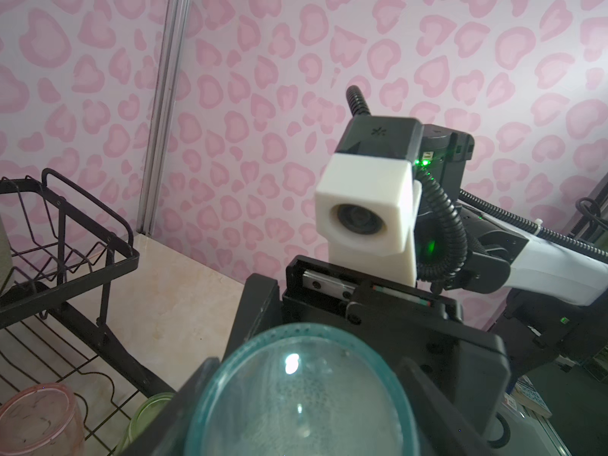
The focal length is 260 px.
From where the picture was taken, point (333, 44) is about 569 mm away.
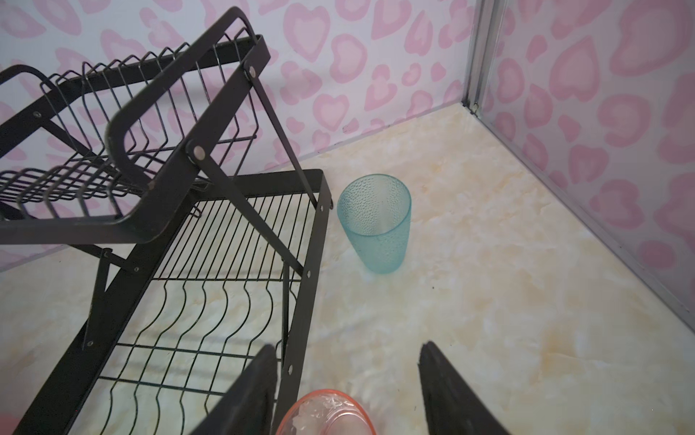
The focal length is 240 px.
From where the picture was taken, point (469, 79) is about 486 mm away.
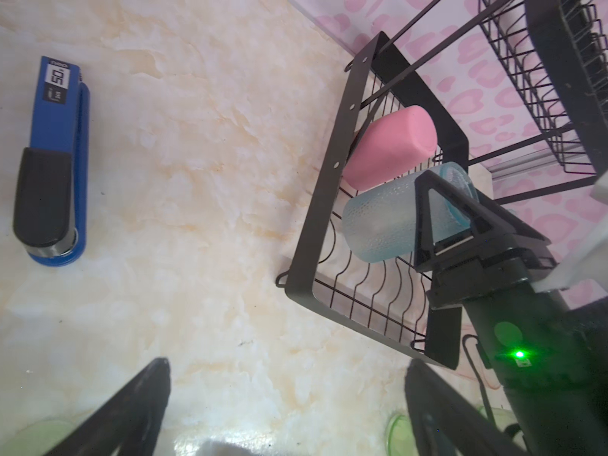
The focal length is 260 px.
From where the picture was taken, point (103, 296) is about 206 mm away.
